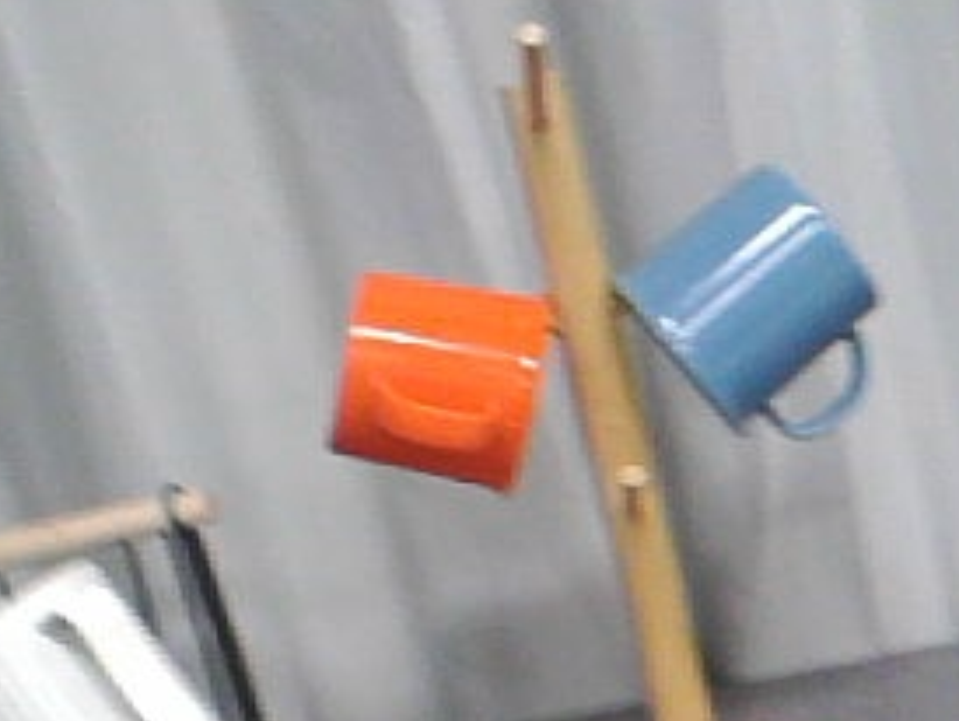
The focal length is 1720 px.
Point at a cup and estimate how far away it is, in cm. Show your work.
Location: (757, 281)
Opposite edges: (691, 380), (849, 251)
Apparent size = √((849 - 691)² + (380 - 251)²) = 204 px
Actual size ≈ 6.9 cm
Depth = focal length · actual size / apparent size = 1720 · 6.9 / 204 = 58.2 cm
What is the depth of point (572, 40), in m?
0.736
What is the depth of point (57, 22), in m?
0.757
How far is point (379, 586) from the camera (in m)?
0.842
